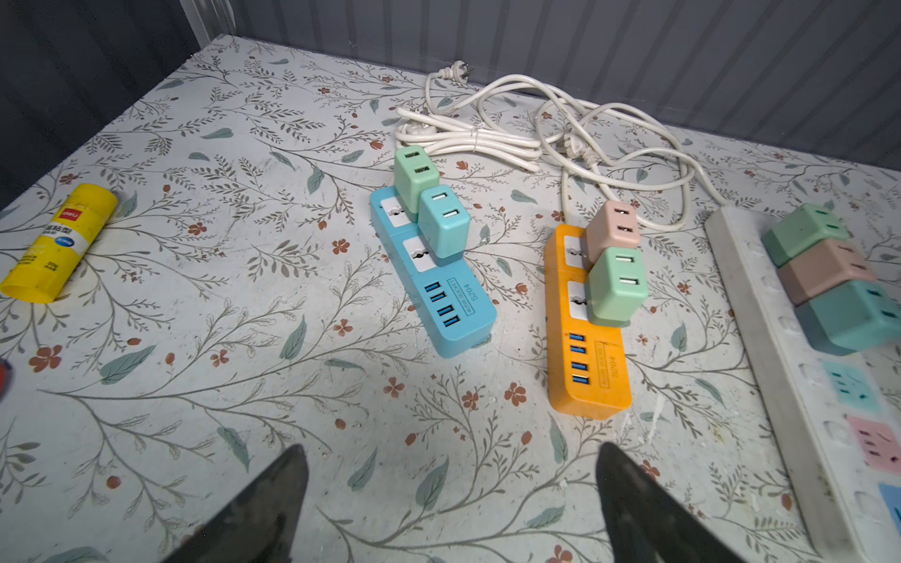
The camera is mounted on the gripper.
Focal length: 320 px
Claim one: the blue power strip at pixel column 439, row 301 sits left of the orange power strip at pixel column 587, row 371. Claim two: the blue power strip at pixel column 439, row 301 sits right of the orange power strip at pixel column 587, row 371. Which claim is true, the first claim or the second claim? The first claim
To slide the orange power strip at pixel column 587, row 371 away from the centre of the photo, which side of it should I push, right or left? Left
